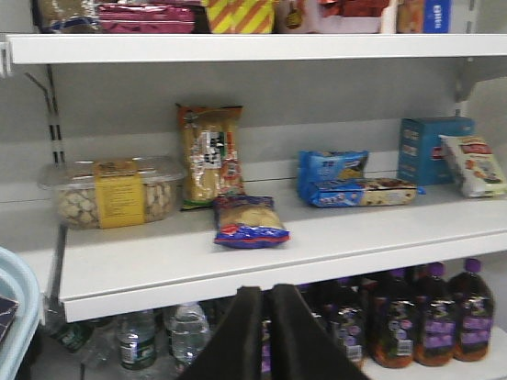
The sideways correction needed to align the end effector with the light blue slotted basket at (12, 279) is 18.1 cm left.
The remaining forward travel before the fingers are even with the light blue slotted basket at (12, 279) is 18.9 cm.
